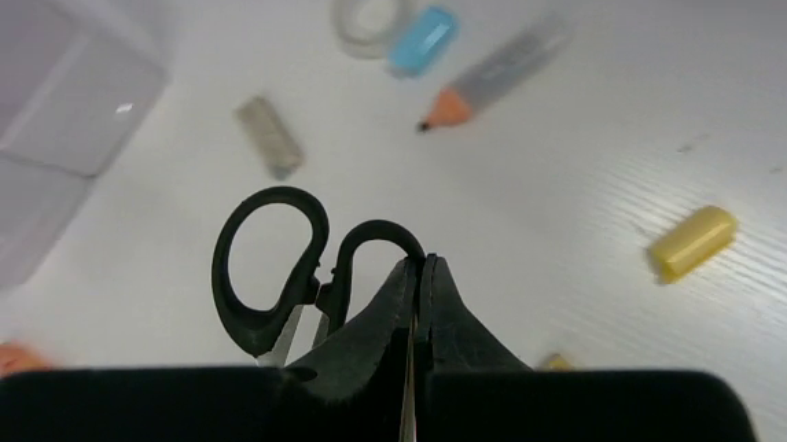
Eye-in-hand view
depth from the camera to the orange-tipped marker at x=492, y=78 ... 30.6 cm
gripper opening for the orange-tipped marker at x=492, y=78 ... 2.3 cm
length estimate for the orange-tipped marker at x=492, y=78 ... 10.5 cm
